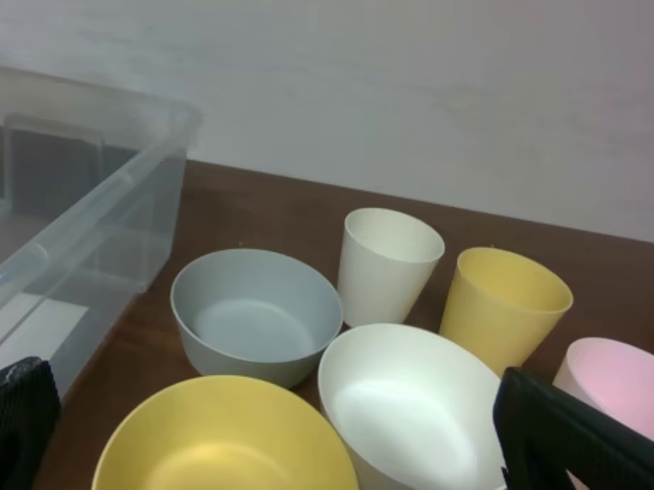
**Question:** Which edge of the image, right or left, is the yellow cup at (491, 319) closer to than the gripper is?
**Answer:** Right.

**Question:** Suppose the image were accidentally flipped left-to-right. On which side of centre would the yellow cup then be, left or right?
**Answer:** Left.

